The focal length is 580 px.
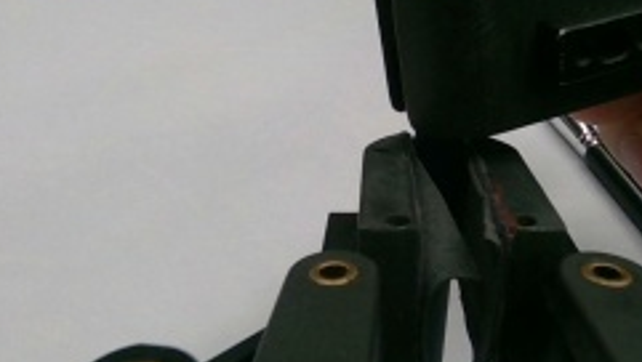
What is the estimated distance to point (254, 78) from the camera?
30.5cm

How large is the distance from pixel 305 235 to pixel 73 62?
17.2 centimetres

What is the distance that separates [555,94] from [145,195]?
174mm

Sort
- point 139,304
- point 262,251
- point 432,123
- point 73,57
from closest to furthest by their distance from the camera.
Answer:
point 432,123 < point 139,304 < point 262,251 < point 73,57

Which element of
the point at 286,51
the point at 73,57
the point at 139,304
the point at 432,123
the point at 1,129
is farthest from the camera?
the point at 286,51

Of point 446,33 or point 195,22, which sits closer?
point 446,33

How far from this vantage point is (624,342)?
0.06m

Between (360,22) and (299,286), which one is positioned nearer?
(299,286)

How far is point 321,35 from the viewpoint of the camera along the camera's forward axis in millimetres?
355

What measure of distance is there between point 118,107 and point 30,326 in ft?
0.40

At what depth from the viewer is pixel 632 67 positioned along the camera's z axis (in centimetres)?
8.4

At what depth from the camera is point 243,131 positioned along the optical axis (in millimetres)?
263

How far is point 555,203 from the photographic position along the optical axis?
0.768 feet

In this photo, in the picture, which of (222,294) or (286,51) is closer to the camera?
(222,294)

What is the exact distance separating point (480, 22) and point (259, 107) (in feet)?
0.68

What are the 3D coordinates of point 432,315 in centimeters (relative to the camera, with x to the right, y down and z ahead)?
(1.5, 1.8, 7.9)

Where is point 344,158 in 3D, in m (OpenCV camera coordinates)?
(0.011, -0.010, 0.251)

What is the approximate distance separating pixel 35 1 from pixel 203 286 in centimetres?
26.1

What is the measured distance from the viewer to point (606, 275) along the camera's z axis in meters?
0.07

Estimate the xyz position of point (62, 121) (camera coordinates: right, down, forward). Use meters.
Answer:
(-0.111, -0.026, 0.262)

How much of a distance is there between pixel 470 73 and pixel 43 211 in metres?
0.18

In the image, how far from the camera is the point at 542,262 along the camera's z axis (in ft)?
0.24

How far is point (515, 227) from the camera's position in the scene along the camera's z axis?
2.90 inches
